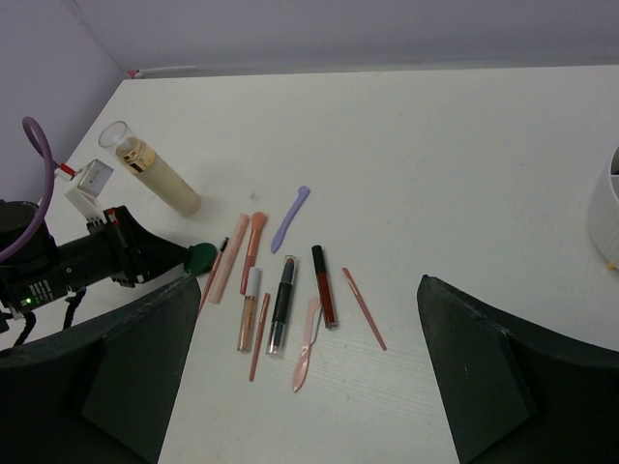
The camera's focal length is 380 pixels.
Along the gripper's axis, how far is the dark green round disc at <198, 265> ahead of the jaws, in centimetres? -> 22.3 cm
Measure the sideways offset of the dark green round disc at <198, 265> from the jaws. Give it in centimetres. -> 14.8 cm left
